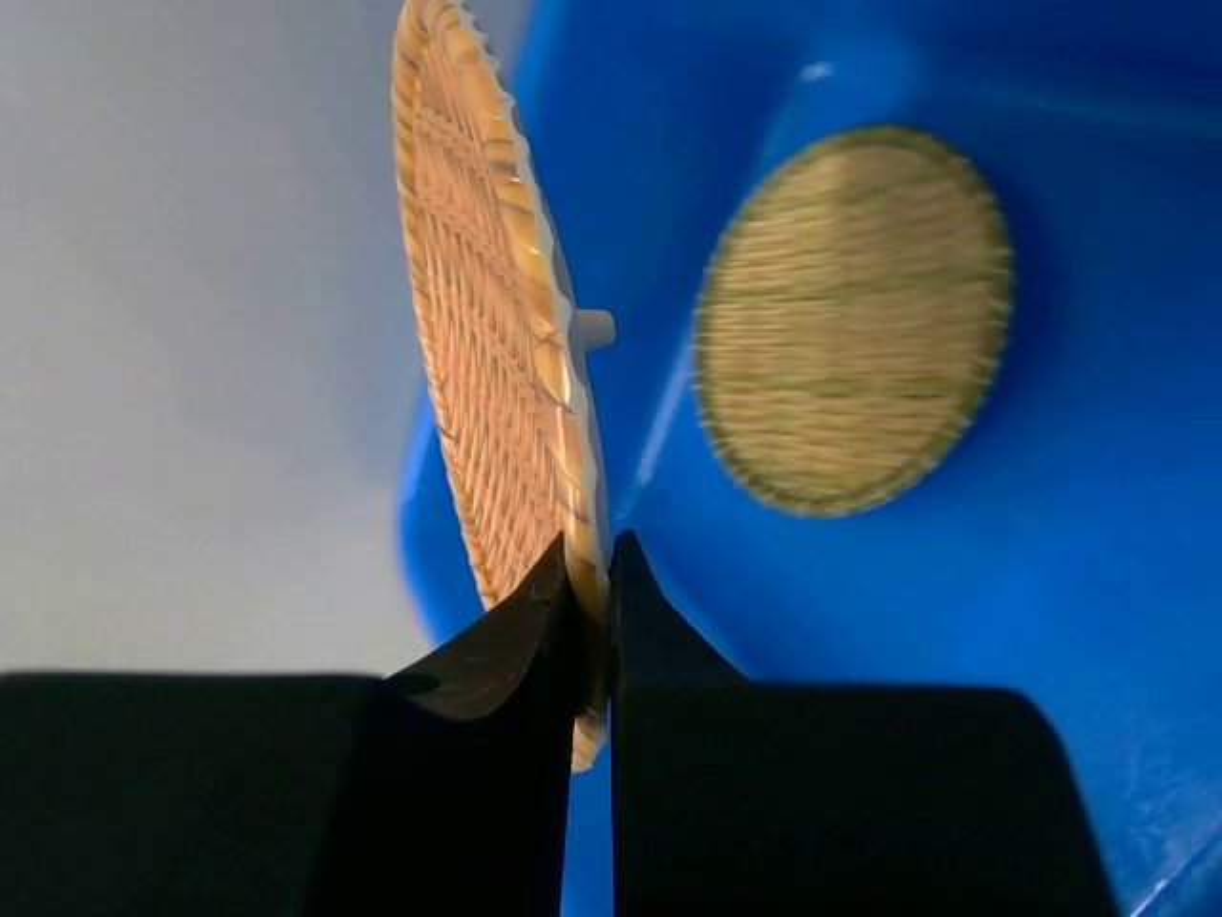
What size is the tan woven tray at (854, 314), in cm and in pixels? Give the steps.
Actual span ≈ 17.2 cm
Edges: (803, 513), (899, 129)
Span in the image = √((899 − 803)² + (513 − 129)²) = 396 px
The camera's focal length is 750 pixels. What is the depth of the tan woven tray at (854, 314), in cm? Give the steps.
Depth = focal length × actual span ÷ span in the image = 750 × 17.2 ÷ 396 = 32.6 cm
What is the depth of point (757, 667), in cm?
38.8
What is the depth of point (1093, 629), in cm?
25.9
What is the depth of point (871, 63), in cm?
34.8
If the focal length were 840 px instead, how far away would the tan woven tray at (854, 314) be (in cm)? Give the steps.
Depth = focal length × actual span ÷ span in the image = 840 × 17.2 ÷ 396 = 36.5 cm
